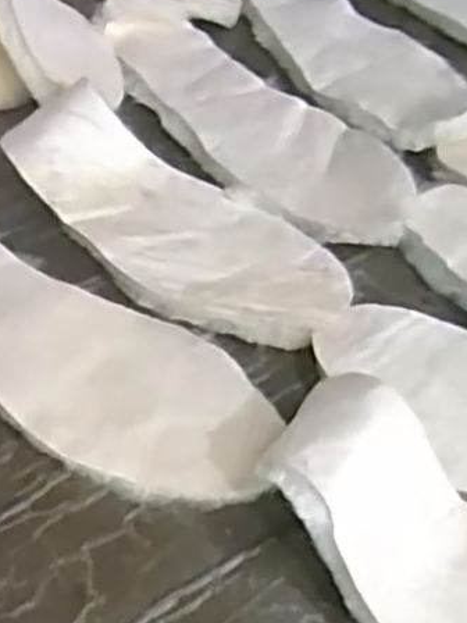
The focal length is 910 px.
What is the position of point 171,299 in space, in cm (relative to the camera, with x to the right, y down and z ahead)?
(-3.4, -0.7, 50.7)

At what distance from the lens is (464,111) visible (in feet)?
1.946

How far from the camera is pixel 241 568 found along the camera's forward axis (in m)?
0.431

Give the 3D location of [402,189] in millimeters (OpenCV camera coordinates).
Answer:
(103, -74, 552)

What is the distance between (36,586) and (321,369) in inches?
6.88

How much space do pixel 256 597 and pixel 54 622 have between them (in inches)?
3.54

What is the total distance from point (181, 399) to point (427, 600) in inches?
5.89

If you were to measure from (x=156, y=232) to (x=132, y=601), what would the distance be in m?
0.212

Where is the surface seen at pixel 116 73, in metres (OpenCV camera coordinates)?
(-0.082, -0.167, 0.628)

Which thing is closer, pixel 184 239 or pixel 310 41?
pixel 184 239

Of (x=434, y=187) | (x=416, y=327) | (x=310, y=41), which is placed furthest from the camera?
(x=310, y=41)

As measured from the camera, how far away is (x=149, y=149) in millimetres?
566

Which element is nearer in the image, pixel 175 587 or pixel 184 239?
pixel 175 587

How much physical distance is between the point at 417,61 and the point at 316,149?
0.136m

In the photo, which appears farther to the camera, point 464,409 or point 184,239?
point 184,239

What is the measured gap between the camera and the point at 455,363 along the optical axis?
19.35 inches

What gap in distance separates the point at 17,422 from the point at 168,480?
82 mm

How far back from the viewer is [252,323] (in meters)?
0.497

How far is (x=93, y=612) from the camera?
1.357 ft

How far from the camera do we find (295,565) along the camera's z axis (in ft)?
1.419

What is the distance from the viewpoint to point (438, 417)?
18.50 inches

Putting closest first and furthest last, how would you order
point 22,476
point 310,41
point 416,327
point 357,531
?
point 357,531, point 22,476, point 416,327, point 310,41

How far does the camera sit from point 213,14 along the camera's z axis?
0.662 meters
